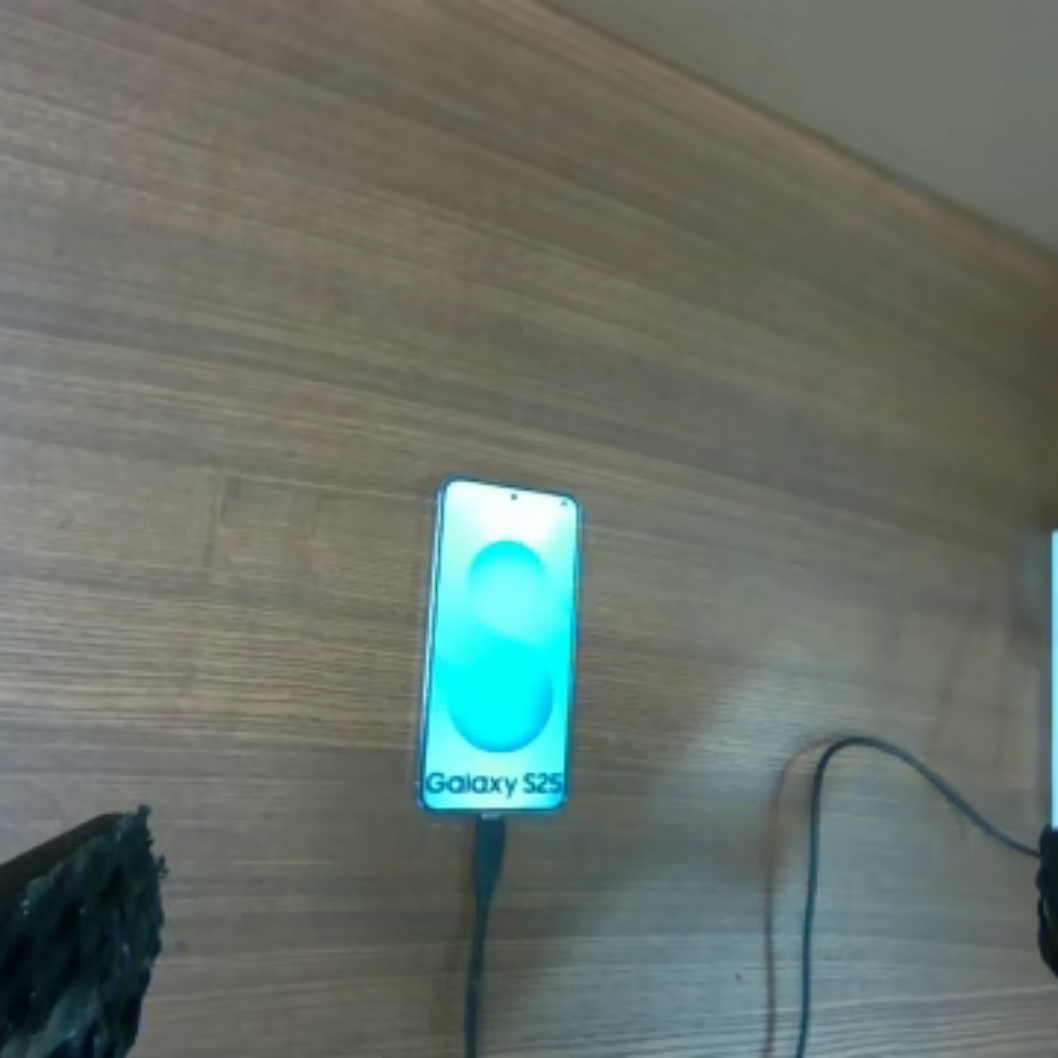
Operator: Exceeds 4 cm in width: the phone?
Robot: yes
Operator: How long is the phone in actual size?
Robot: about 14.6 cm
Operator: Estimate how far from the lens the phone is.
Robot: about 43.4 cm
